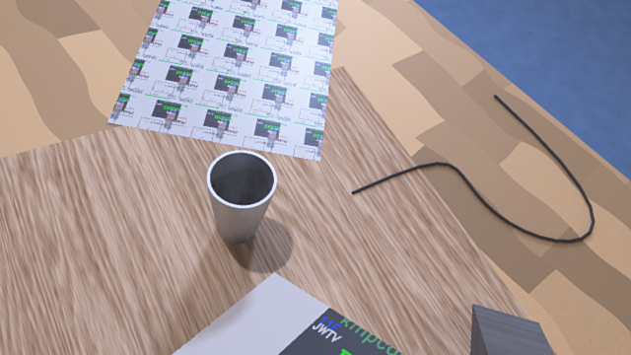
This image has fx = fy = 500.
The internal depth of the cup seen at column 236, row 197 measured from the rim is 0.075m.
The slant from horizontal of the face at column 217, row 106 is 0 degrees.
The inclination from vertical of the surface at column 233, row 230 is 8 degrees.
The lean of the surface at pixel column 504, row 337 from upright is 59 degrees.
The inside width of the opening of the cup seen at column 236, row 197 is 0.048m.
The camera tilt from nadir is 36 degrees.
